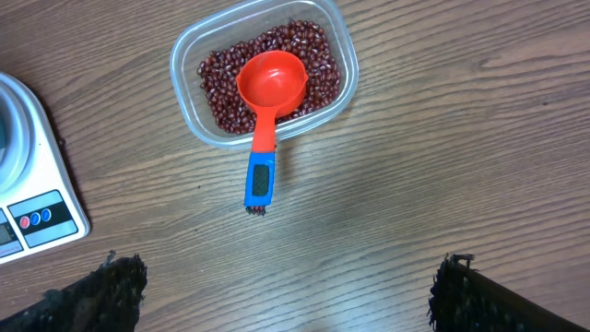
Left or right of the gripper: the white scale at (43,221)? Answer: Left, I think.
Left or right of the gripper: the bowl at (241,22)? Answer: Left, I think.
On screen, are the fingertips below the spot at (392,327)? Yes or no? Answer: No.
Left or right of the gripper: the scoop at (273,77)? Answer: Left, I think.
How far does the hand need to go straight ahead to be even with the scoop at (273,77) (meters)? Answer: Approximately 0.233 meters.
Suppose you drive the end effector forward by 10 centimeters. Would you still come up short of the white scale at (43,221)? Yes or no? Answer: Yes
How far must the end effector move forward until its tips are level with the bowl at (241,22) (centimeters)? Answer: 22.4 centimeters from the fingertips.
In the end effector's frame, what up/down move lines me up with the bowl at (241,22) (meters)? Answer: The gripper's vertical error to the bowl at (241,22), expressed in its own frame, is 0.076 meters up.
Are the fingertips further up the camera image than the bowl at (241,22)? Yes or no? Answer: No.
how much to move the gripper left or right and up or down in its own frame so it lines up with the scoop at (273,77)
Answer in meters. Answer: Move the gripper 0.021 meters left and 0.026 meters up.
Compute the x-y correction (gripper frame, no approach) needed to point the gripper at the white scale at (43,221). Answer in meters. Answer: Go 0.289 meters left and 0.131 meters down.
